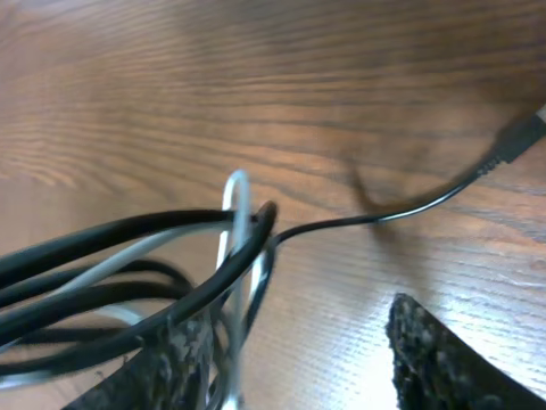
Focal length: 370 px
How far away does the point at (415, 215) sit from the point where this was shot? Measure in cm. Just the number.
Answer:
18.5
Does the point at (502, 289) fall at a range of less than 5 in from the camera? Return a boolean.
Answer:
False
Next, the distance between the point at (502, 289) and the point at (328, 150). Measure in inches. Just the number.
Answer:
4.5
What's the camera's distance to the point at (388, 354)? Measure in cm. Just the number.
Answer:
19.6
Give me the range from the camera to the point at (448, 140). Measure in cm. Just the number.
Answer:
17.4
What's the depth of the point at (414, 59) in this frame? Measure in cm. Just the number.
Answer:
18.3
